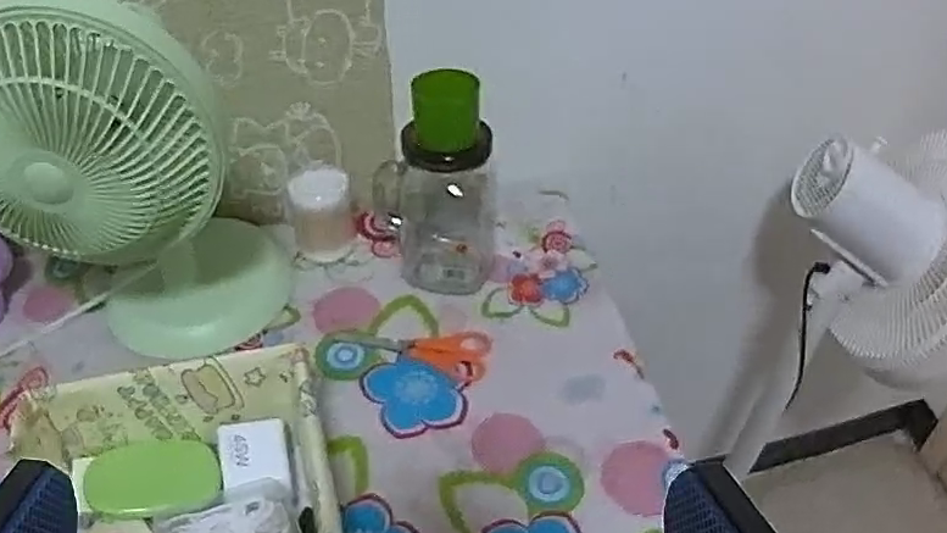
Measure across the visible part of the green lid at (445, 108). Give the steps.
Physical size ≈ 6.6 cm
Opposite edges: (445, 68), (445, 155)
Size in pixels = 155 - 68 = 87 px
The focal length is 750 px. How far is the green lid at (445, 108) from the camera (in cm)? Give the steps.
Depth = focal length * physical size / size in pixels = 750 * 6.6 / 87 = 56.9 cm
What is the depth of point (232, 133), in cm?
68.7
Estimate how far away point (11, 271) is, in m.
0.658
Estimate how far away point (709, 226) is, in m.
0.824
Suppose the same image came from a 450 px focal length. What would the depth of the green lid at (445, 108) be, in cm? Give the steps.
Depth = focal length * physical size / size in pixels = 450 * 6.6 / 87 = 34.1 cm
